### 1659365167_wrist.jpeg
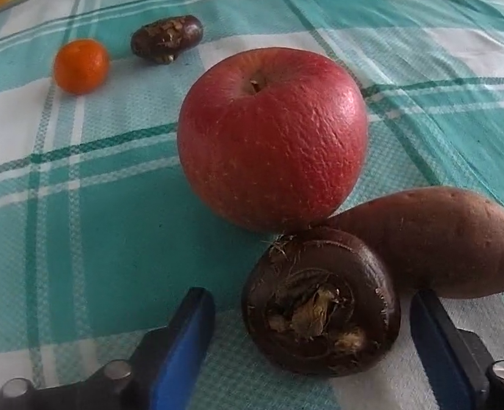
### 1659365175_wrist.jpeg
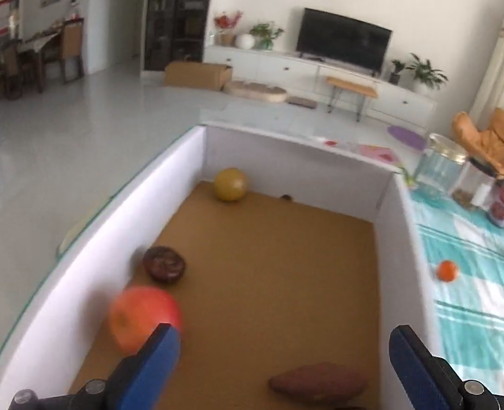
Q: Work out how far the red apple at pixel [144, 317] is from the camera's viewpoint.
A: I'd estimate 0.211 m.
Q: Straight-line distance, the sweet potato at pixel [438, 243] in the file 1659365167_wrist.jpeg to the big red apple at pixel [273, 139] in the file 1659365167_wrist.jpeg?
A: approx 0.060 m
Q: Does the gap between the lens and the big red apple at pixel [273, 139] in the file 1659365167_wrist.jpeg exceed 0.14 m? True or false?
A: false
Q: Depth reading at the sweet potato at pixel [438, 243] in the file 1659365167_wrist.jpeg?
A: Maybe 0.106 m.
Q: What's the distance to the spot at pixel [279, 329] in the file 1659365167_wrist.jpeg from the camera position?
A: Its depth is about 0.102 m.
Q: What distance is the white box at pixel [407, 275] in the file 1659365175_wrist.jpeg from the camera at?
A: Its depth is about 0.243 m.
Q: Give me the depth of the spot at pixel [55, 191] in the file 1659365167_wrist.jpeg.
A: It's 0.157 m away.
